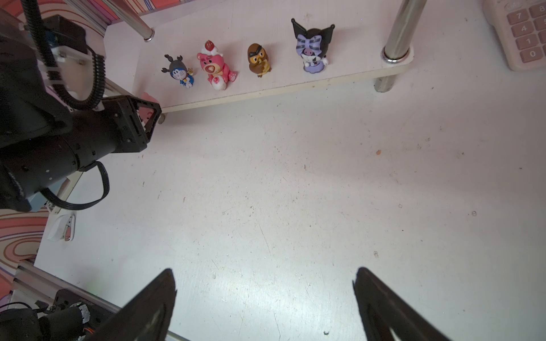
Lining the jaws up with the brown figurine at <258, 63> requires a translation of 1 cm left and 9 cm up.
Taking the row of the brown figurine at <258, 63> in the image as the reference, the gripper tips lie below it.
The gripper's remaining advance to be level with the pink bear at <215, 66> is 27 cm.
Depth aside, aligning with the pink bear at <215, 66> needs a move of 8 cm left and 9 cm up.
